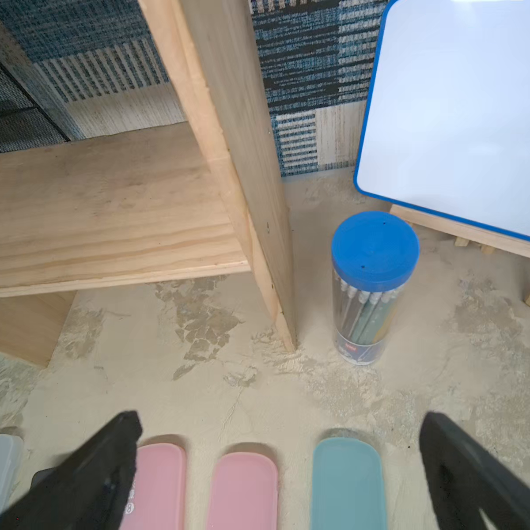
Which side of the blue-lidded pencil cylinder at pixel (374,241) would you tap to send it away from the middle of the picture, left or right? Answer: left
Where would you grab the blue-lidded pencil cylinder at pixel (374,241), its right or left side, to pull it in toward the middle of the image? Answer: left
